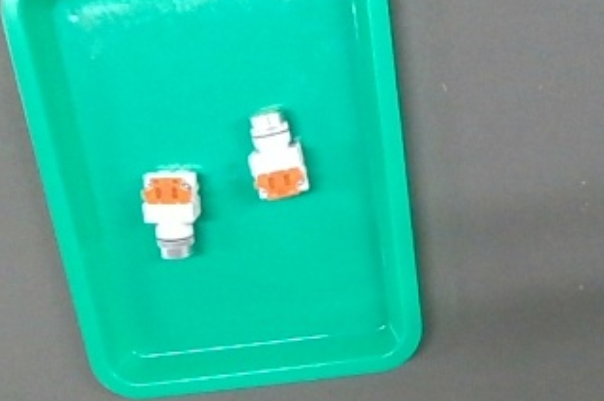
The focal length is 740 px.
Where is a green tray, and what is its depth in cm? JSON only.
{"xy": [148, 50], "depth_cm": 53.3}
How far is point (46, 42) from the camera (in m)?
0.521
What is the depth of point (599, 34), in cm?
53.9
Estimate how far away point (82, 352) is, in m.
0.605
